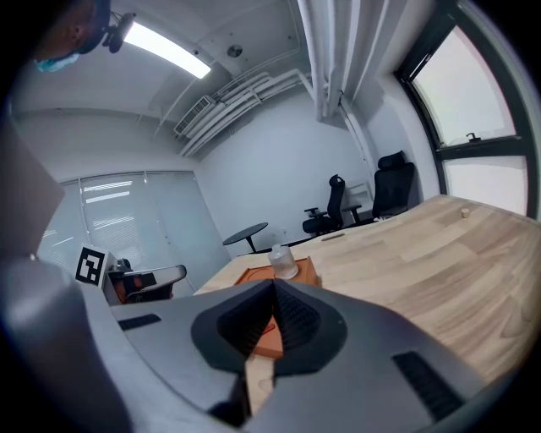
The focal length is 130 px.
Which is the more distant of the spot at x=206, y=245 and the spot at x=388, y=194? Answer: the spot at x=206, y=245
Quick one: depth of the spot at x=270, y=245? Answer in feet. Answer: about 8.5 feet
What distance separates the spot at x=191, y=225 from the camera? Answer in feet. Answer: about 7.1 feet
